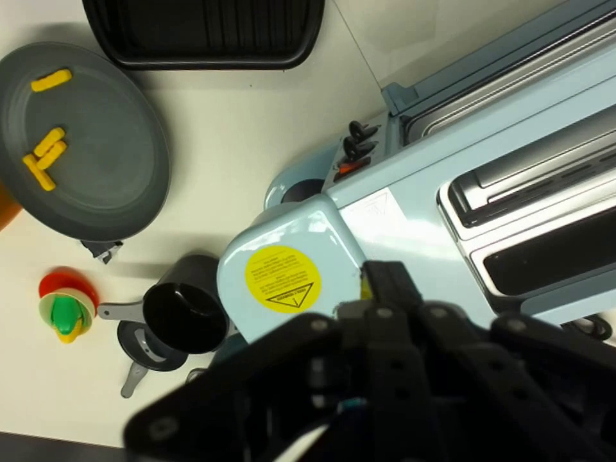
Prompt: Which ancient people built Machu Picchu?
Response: The Inca

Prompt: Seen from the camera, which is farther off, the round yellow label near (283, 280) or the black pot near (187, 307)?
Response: The black pot

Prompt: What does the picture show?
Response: A top-down view of a light blue appliance on a pale surface, with a grey pan holding yellow pieces, a black tray, small dark cookware and some colorful items around it, and a dark gripper at the bottom.

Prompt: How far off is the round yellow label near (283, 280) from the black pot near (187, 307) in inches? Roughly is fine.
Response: Approx. 13 in

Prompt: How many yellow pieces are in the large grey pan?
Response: There are four yellow pieces in the pan.

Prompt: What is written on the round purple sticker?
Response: The round sticker is yellow, not purple, and it has a warning triangle on it.

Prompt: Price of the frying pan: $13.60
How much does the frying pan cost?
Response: The frying pan costs $13.60.

